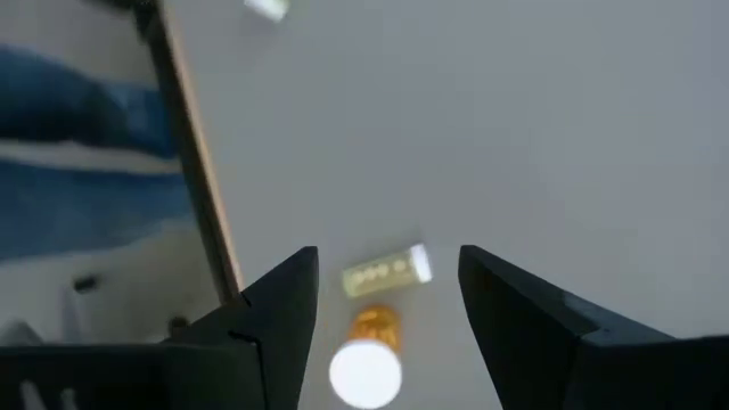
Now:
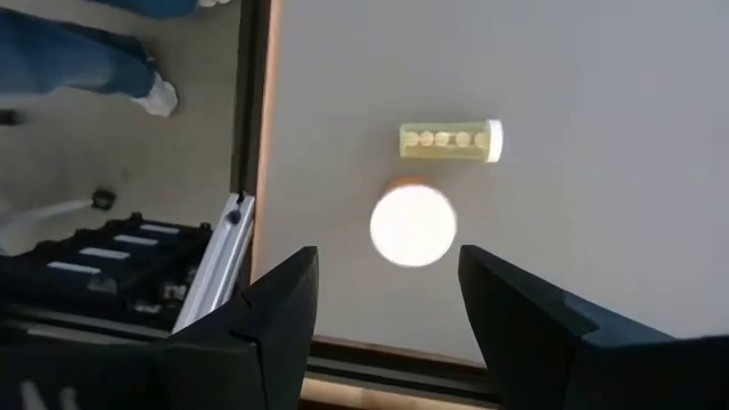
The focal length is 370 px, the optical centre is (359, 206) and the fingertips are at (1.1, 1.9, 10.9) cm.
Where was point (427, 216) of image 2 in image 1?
[375, 365]
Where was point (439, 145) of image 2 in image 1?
[382, 275]
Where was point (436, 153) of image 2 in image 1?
[381, 285]
